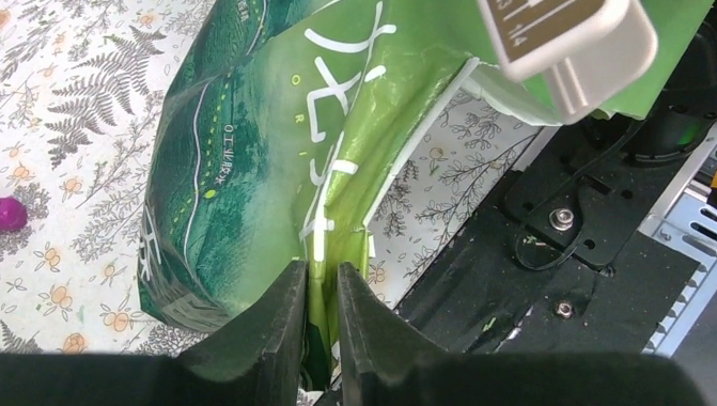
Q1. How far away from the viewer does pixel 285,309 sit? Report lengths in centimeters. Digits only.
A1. 10.1

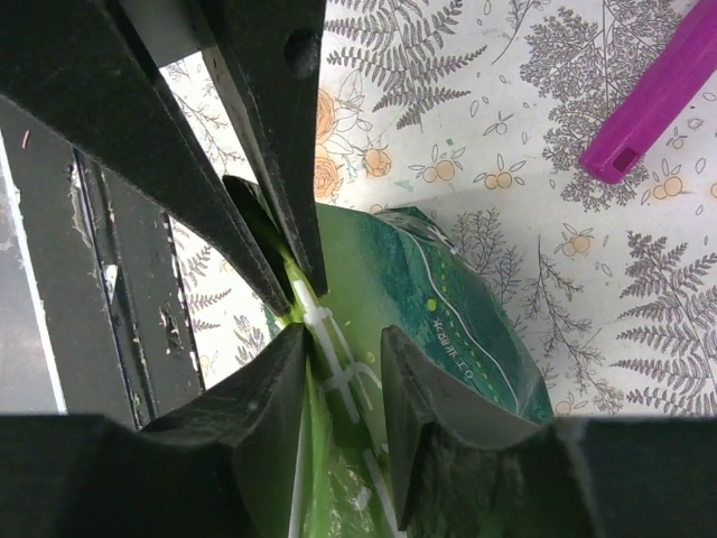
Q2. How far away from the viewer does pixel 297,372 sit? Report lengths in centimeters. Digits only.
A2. 12.1

